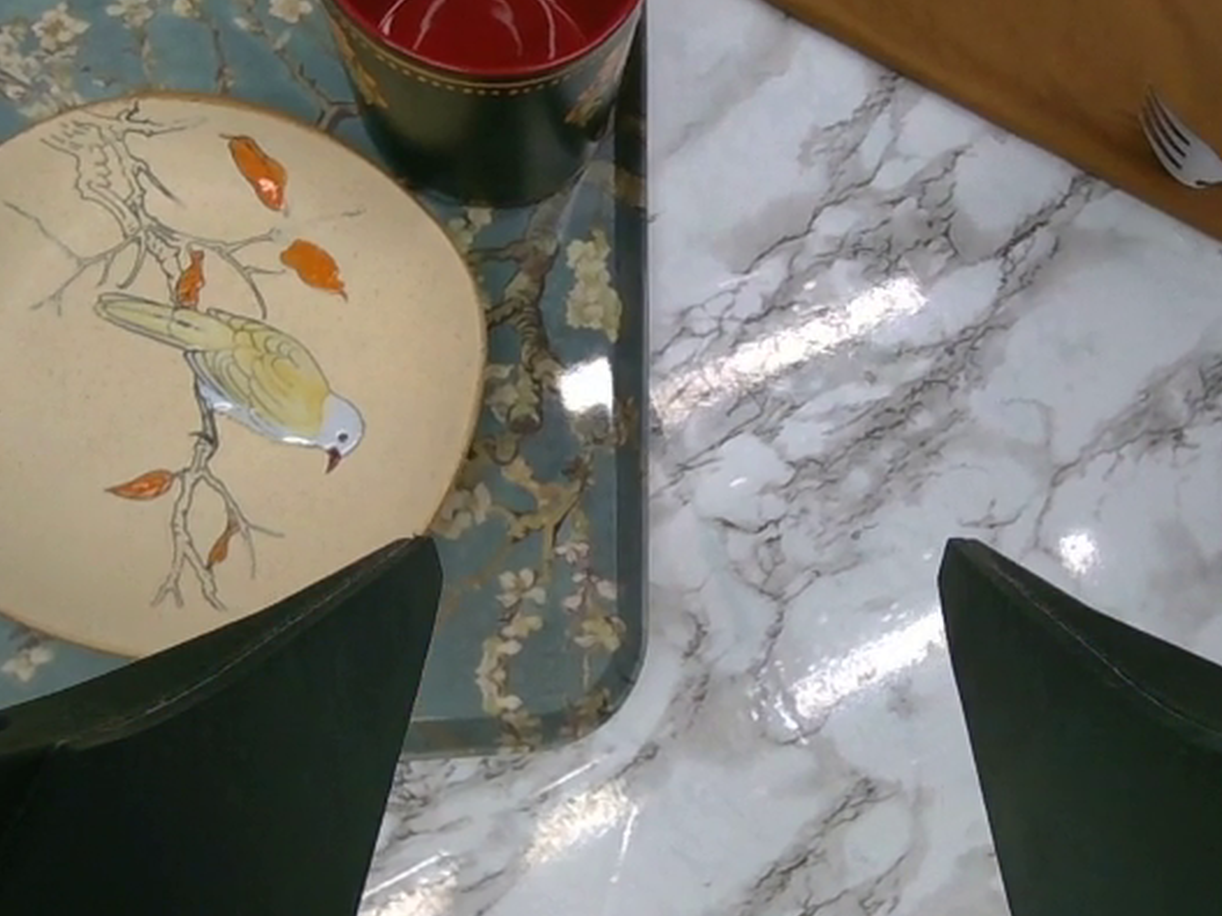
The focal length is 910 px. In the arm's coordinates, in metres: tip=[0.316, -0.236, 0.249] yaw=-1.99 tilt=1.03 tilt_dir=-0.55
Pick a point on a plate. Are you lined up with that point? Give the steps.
Plate: pixel (117, 413)
Going straight down, the gripper lands at: (592, 568)
Gap right in the image ~ -0.174 m
Gap up in the image ~ 0.055 m
Image right, in the arm's axes = (cos(yaw), sin(yaw)) = (cos(-1.99), sin(-1.99)) = (-0.407, -0.913)
Image up, in the arm's axes = (-sin(yaw), cos(yaw)) = (0.913, -0.407)
Move = gap right * image right + gap up * image up = -0.174 * (-0.407, -0.913) + 0.055 * (0.913, -0.407) = (0.121, 0.136) m
Target = tip + move = (0.316, -0.236) + (0.121, 0.136) = (0.437, -0.100) m
Length of the move = sqrt(0.121**2 + 0.136**2) = 0.182 m
Lined up (within 0.02 m)? 0.182 >= 0.02, so no
